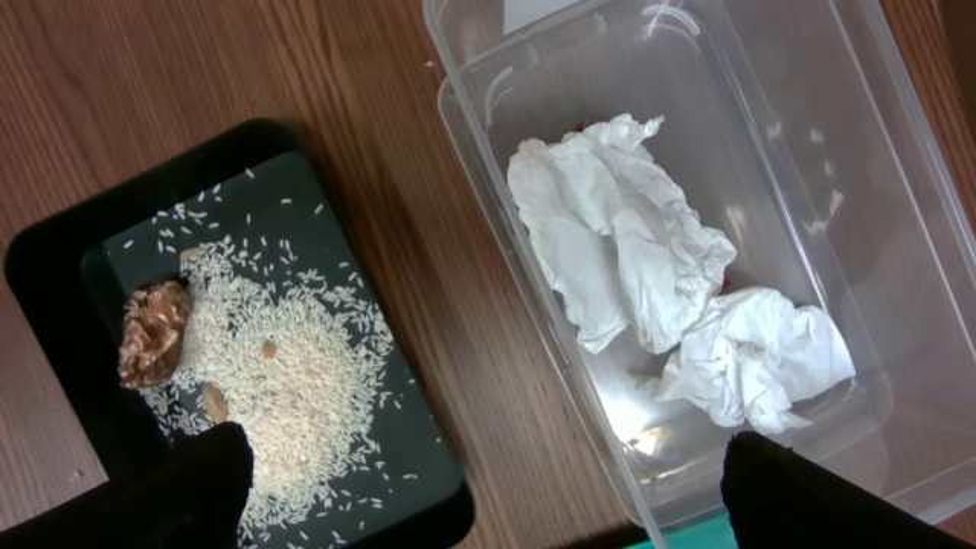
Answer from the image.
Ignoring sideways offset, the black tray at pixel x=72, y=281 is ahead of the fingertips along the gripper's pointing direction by 21 centimeters.
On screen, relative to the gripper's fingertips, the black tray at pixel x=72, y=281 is higher.
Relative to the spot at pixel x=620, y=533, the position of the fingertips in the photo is higher.
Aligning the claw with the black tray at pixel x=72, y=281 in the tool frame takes 26 centimeters left and 7 centimeters down.
